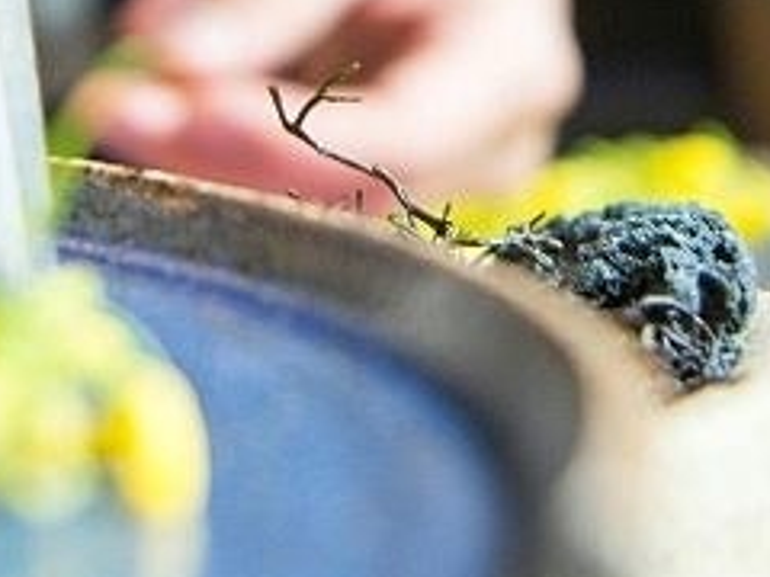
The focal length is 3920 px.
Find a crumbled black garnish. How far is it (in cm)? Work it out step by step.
Location: (649, 277)
Endpoints: (511, 225), (745, 318)
Apparent size = sqrt((745 - 511)^2 + (318 - 225)^2) = 252 px
Actual size: about 4.5 cm
Depth = focal length * actual size / apparent size = 3920 * 4.5 / 252 = 70.0 cm
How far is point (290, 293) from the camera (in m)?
0.658
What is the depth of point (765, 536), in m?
0.662
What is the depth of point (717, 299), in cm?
68.8
